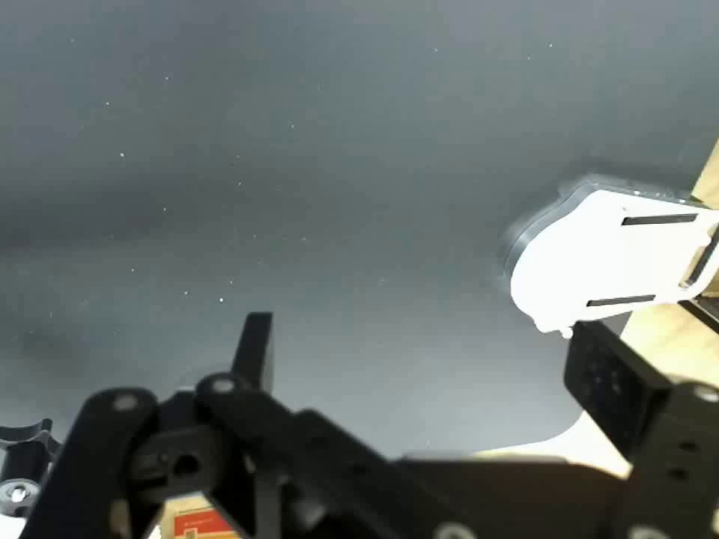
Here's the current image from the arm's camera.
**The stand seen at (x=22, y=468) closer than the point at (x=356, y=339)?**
Yes.

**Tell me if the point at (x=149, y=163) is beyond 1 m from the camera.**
No.

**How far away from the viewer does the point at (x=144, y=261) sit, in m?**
Roughly 0.505 m.

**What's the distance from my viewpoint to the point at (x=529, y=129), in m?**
The depth is 0.547 m.

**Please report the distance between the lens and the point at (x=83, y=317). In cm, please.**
The depth is 52.1 cm.

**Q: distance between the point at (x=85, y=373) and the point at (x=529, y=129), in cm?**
That's roughly 51.4 cm.

